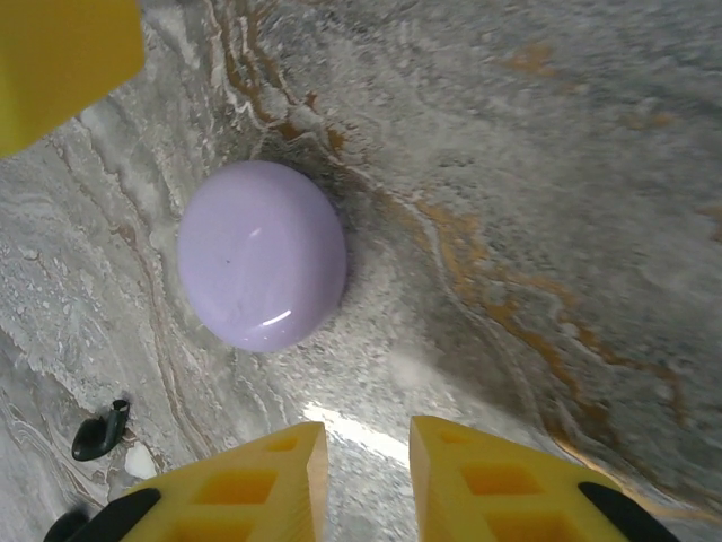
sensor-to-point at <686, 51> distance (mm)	78
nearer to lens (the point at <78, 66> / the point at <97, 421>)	point at <78, 66>
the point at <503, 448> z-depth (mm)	74
